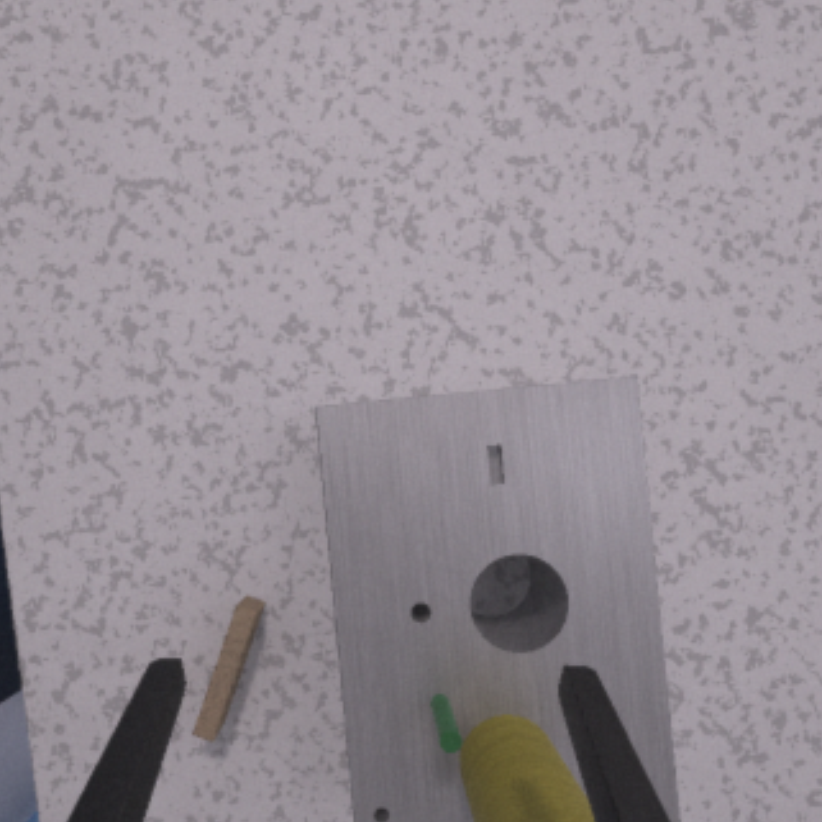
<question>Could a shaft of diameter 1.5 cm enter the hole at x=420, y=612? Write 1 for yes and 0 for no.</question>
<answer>0</answer>
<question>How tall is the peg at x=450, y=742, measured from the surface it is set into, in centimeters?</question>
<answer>2.9 cm</answer>
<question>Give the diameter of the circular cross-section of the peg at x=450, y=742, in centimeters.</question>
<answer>0.6 cm</answer>
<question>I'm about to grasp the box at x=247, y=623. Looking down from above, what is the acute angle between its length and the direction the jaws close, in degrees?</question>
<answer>72°</answer>
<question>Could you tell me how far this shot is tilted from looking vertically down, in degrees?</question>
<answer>6°</answer>
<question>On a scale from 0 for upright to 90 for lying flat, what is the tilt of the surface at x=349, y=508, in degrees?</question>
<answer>90°</answer>
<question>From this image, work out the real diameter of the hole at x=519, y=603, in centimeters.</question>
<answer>3.3 cm</answer>
